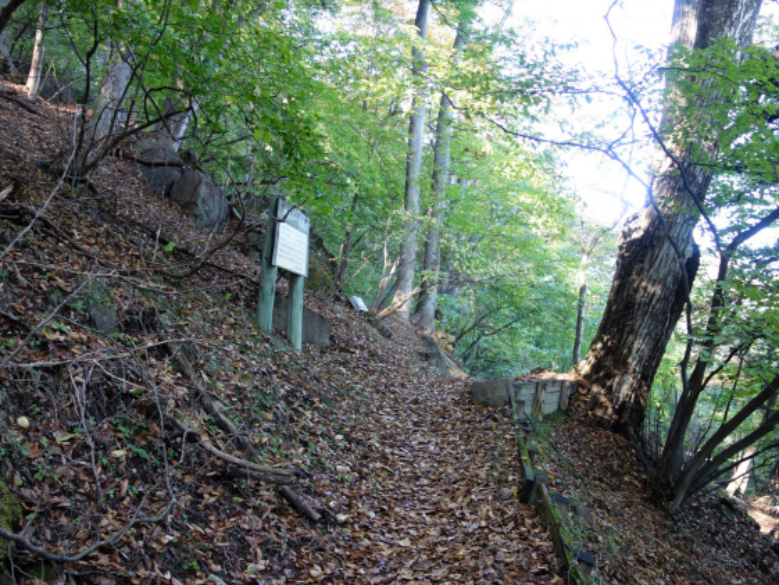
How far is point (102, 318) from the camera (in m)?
4.566
